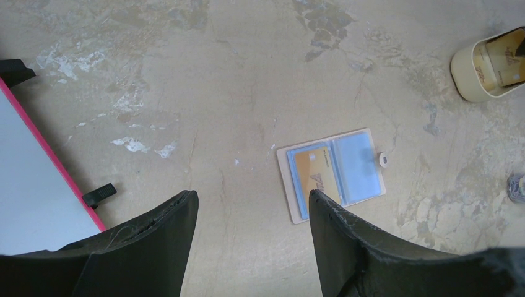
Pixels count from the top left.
**The black clip at 99,195: how far in front of the fingers, along the direction the hand points?**
Around 6.7 centimetres forward.

